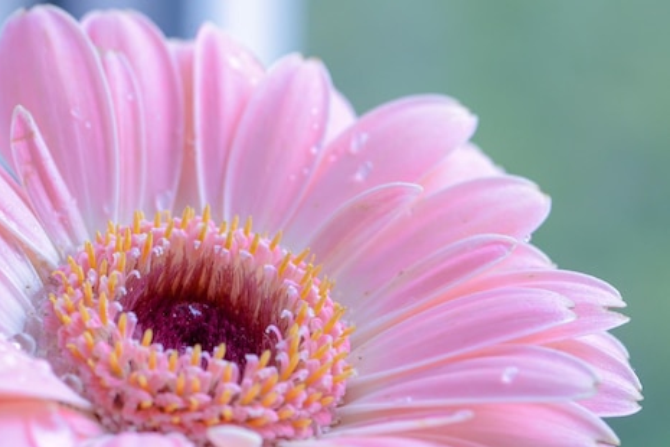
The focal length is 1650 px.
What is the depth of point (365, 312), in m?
0.19
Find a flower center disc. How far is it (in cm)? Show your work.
Pixel: (198, 332)
Opposite edges: (51, 297), (347, 366)
Span in the image = sqrt((347 - 51)^2 + (366 - 297)^2) = 304 px
Actual span ≈ 3.4 cm
Distance = focal length * actual span / span in the image = 1650 * 3.4 / 304 = 18.5 cm
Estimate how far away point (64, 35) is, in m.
0.18
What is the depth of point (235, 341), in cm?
18.5
